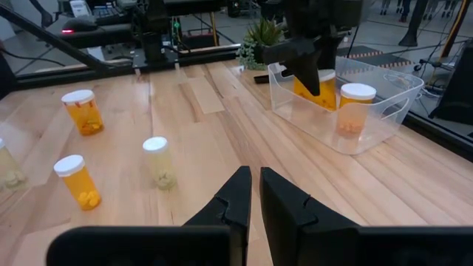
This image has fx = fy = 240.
### What's the forward offset of the white cap at (x=71, y=163) from the fingertips along the tool axis? Report lengths in cm. Roughly is fine. Return JSON.
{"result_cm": 12}

### What's the forward offset of the small pale bottle at (x=155, y=145) from the fingertips along the tool axis? Report lengths in cm. Roughly is fine. Return JSON.
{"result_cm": 15}

### Is the target, the white cap at (x=71, y=163), left or right of where the fingers are? Return JSON.
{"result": "left"}

### In order to align with the small pale bottle at (x=155, y=145), should the arm translate left or right? Return JSON.
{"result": "left"}

